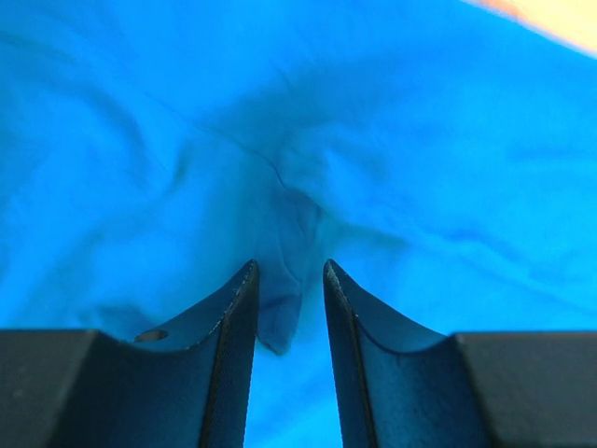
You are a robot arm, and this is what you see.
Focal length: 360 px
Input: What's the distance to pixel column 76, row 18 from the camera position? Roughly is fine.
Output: 12 cm
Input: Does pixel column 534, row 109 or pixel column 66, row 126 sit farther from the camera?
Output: Pixel column 534, row 109
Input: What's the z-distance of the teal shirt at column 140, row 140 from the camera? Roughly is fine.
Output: 13 cm
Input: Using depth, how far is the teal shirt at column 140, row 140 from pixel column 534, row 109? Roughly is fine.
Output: 16 cm
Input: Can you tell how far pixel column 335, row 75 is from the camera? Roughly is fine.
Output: 13 cm
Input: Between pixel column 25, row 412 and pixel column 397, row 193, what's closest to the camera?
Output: Pixel column 25, row 412
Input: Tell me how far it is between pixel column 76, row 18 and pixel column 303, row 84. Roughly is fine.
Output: 8 cm
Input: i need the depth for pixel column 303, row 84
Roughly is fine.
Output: 13 cm
